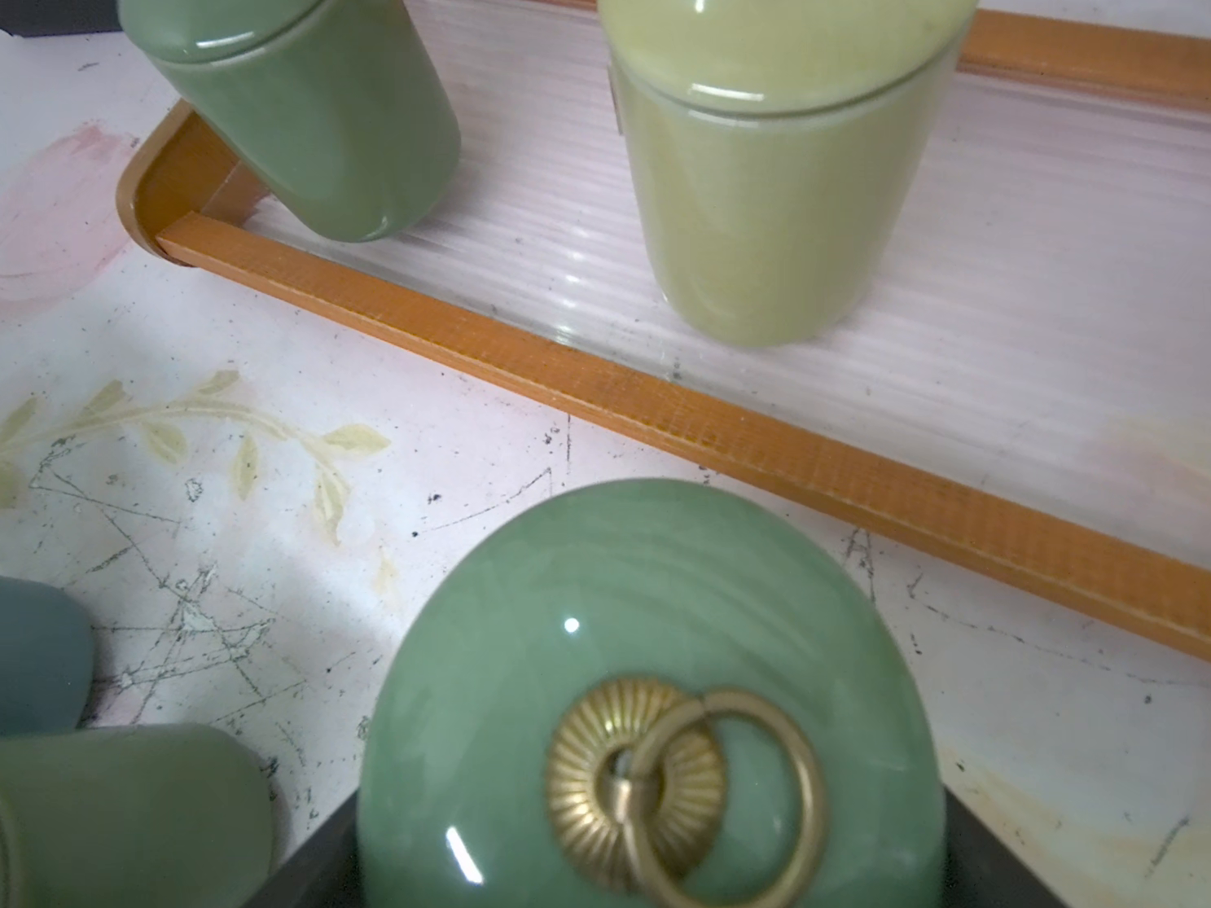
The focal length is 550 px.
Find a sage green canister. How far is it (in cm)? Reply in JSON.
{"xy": [647, 677], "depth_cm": 7.0}
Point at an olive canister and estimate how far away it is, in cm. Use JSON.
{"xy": [778, 99], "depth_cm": 10.2}
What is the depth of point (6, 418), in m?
0.246
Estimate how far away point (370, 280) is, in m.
0.209
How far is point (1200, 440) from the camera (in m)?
0.164
